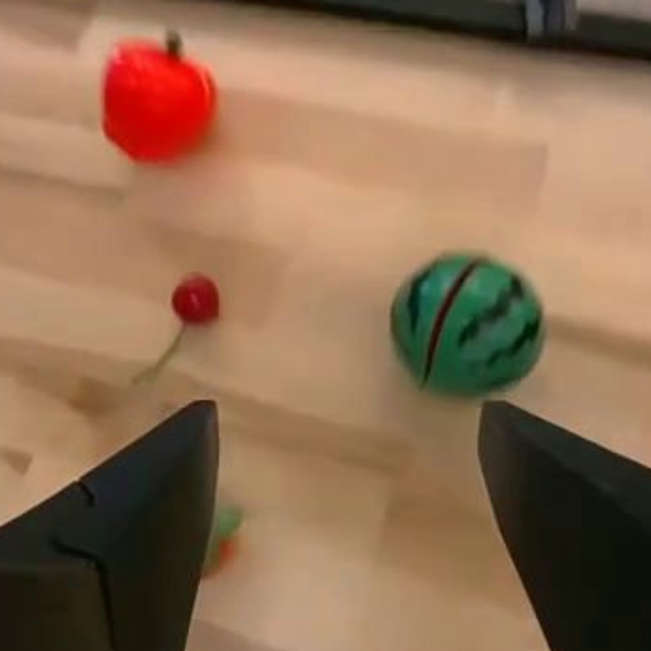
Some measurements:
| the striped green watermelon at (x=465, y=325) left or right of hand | right |
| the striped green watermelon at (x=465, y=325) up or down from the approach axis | down |
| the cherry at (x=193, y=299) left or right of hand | left |
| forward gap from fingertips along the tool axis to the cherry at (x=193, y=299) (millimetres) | 185 |
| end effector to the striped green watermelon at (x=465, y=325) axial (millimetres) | 124 |
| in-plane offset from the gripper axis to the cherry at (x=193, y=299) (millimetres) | 66 to the left, 38 down |
